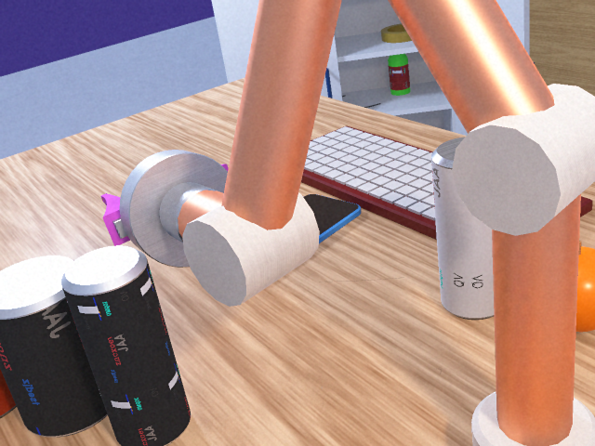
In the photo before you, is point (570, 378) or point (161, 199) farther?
point (161, 199)

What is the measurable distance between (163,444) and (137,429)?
0.022m

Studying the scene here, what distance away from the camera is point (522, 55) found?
0.317m

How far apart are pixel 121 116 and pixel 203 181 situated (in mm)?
3046

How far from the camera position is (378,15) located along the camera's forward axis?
6.592ft

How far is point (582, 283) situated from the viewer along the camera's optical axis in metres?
0.491

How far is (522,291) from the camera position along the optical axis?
347mm

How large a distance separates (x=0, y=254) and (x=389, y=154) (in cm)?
44.5

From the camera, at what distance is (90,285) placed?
1.375 ft

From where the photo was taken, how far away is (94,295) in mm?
418

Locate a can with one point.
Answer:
(127, 345)

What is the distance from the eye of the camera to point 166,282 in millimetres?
675

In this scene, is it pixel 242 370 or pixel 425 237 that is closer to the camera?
pixel 242 370

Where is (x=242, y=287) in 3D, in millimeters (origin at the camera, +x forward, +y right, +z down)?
(380, -29, 34)

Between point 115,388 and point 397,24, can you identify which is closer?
point 115,388

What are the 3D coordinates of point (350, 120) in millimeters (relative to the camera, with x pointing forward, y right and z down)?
(990, 74, -142)

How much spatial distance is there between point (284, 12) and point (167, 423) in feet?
0.911

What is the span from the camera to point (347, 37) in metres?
2.026
